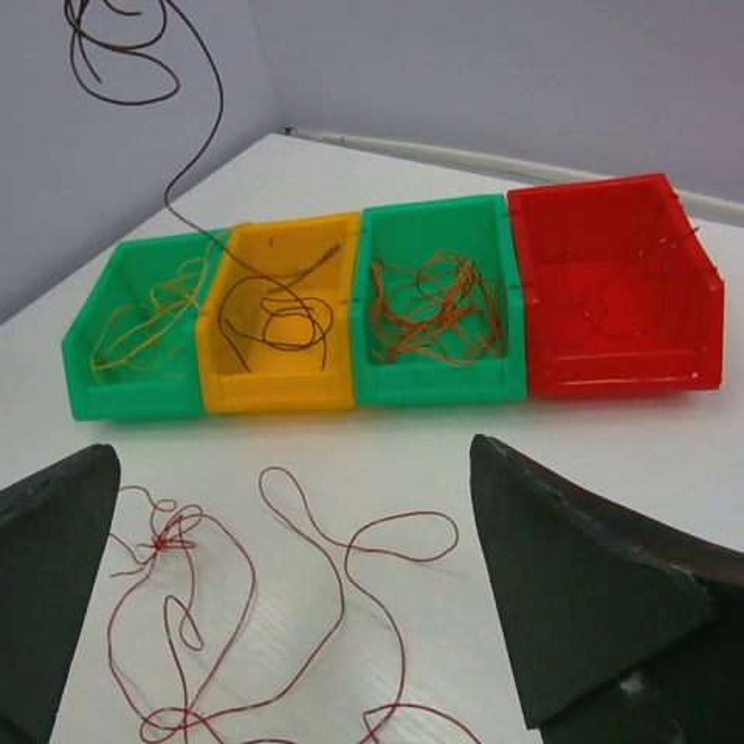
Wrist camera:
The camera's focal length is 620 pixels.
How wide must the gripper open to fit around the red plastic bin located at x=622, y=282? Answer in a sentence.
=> The width across the red plastic bin located at x=622, y=282 works out to 120 millimeters.
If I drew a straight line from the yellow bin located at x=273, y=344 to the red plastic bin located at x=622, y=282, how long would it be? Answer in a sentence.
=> Measured point to point, the yellow bin located at x=273, y=344 and the red plastic bin located at x=622, y=282 are 296 millimeters apart.
